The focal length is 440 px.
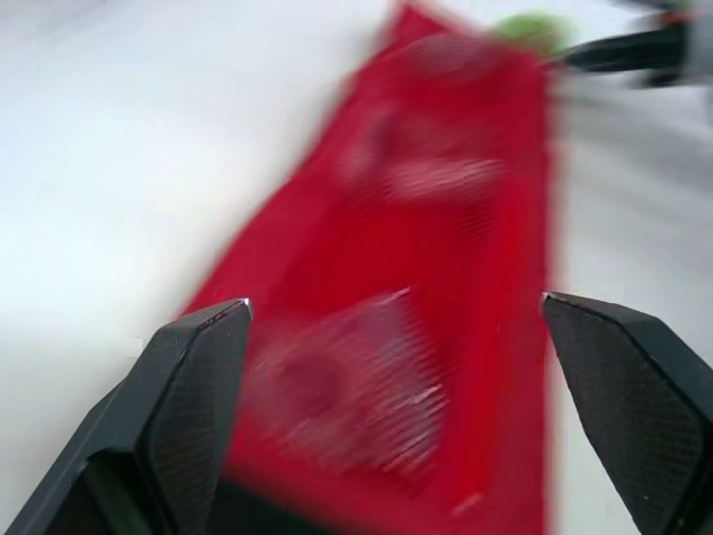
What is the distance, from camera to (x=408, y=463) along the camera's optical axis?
16.2 cm

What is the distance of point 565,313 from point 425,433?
0.317 ft

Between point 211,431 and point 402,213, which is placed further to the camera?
point 402,213

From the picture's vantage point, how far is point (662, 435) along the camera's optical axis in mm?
63

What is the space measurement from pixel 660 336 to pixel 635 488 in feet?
0.081

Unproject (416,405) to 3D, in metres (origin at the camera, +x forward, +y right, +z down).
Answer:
(0.178, 0.023, 0.055)

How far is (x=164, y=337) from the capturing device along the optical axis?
0.239 ft

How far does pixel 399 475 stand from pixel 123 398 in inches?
4.79

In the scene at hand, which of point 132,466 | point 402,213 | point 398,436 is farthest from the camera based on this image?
point 402,213

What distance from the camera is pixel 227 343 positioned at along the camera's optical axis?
0.282 feet

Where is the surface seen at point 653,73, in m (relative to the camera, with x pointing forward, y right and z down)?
(0.358, 0.243, -0.165)

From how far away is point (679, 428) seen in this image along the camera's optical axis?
6.0 centimetres

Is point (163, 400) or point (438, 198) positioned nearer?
point (163, 400)

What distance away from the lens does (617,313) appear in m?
0.077

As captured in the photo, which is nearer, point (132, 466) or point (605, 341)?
point (132, 466)

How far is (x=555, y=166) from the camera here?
1.034 ft

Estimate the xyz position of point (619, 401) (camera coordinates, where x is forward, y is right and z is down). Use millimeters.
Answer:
(73, 44, 22)

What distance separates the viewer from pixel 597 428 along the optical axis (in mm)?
80

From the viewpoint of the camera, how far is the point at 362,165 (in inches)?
10.56

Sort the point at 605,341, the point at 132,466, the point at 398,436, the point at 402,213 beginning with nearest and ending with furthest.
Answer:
the point at 132,466, the point at 605,341, the point at 398,436, the point at 402,213

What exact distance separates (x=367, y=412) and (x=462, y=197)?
0.492 ft
